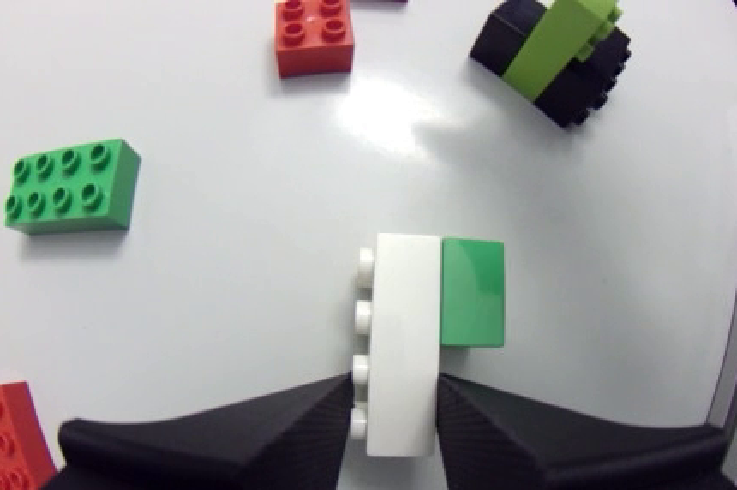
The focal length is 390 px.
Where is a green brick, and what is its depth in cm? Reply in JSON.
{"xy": [470, 256], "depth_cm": 12.3}
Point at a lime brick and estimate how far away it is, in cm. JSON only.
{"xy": [576, 23], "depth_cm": 10.8}
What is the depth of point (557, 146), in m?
0.160
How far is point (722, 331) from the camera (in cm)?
16.4
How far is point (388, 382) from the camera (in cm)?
11.2
